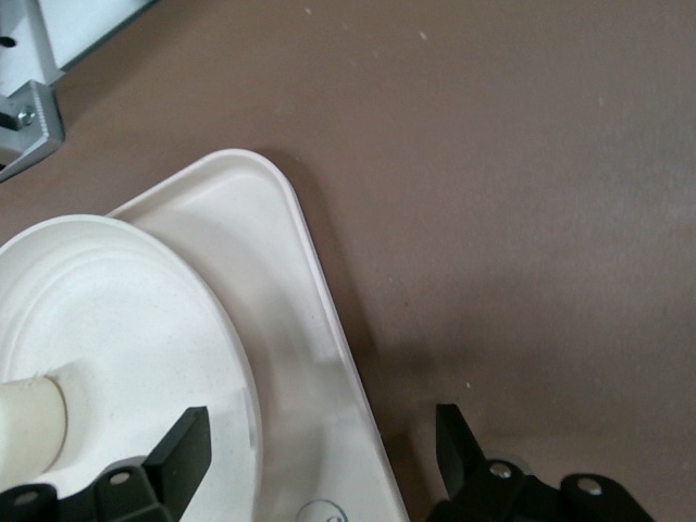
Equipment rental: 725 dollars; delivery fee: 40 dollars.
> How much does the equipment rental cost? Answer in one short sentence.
The equipment rental costs 725 dollars.
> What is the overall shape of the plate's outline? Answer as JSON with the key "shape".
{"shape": "round"}
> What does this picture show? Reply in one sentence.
Black gripper fingers are above a brown surface holding a white tray and a round white plate with a pale, rounded object on it.
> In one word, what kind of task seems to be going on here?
Manipulation
> How should the TCP move, along its own three axes, to reach the plate at pixel [121, 327] in cm? No need to be exact. Use a full sentence.
Measured from the fingertips in the gripper frame, the plate at pixel [121, 327] lies 11 centimeters left, 2 centimeters up and 5 centimeters forward.
